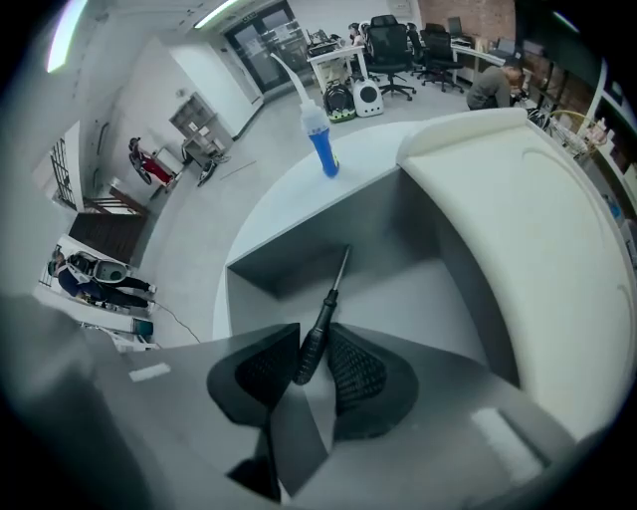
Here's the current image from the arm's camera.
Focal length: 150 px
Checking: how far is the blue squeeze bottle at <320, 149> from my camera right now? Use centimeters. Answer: 16.8 centimeters
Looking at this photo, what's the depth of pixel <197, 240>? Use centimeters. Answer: 155.5 centimeters
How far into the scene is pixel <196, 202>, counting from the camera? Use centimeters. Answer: 201.6 centimeters
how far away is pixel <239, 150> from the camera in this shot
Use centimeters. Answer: 219.5 centimeters
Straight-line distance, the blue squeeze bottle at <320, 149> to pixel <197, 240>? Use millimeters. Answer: 2005 millimeters
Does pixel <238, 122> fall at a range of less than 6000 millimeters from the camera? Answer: yes
